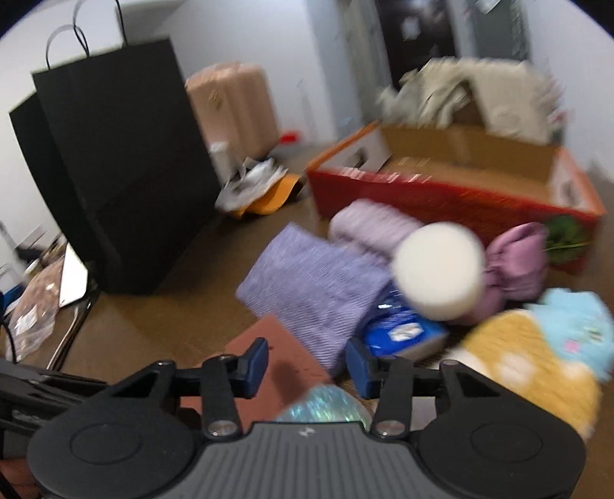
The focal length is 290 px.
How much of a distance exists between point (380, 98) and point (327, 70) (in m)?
1.224

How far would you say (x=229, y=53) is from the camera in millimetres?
2294

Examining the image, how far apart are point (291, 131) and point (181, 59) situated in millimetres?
1858

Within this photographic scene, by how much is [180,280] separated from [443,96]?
997mm

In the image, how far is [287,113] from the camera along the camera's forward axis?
102.62 inches

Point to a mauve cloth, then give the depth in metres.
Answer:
(514,265), 0.166 metres

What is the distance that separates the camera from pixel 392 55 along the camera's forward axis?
3.223 meters

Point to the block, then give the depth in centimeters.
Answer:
(280, 361), 16.9 centimeters

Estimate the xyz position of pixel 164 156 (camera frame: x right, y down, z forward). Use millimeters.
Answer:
(-202, -169, 338)

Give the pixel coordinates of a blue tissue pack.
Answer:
(399, 332)

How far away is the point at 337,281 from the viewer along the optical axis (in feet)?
0.659

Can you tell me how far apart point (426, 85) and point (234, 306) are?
3.379ft

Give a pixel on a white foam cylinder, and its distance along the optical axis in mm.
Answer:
(439,271), 155 mm

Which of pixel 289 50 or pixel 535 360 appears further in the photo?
pixel 289 50

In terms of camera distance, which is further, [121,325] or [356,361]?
[121,325]

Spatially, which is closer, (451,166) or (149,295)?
(149,295)

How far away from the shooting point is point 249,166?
1.806 feet

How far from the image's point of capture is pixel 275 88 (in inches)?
96.26

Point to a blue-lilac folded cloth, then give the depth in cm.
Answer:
[311,284], 20.8 cm

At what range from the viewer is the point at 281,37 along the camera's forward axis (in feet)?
6.513

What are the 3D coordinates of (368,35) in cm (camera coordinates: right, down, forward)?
(81.4, -329.9, 278.1)

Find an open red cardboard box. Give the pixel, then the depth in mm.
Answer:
(453, 192), 224 mm

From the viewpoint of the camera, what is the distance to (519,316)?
128mm
